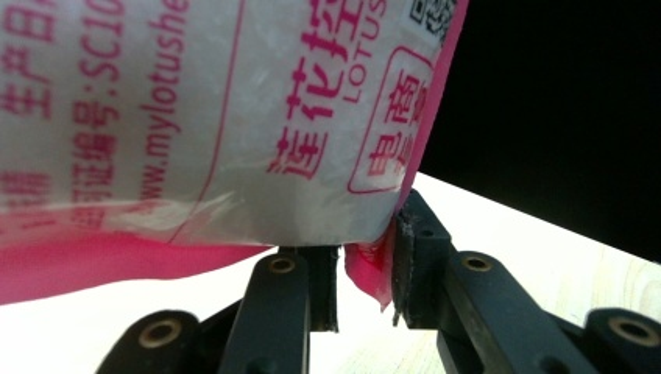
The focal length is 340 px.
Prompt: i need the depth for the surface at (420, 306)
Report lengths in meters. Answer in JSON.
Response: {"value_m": 0.080}

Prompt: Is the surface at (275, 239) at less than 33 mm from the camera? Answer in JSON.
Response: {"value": false}

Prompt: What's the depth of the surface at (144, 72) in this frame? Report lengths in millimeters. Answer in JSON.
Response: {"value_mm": 45}

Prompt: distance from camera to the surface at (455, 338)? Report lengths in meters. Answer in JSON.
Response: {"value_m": 0.072}

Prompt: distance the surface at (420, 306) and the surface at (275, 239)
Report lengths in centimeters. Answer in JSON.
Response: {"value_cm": 3.8}

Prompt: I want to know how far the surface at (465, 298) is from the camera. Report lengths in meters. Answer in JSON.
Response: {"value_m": 0.063}

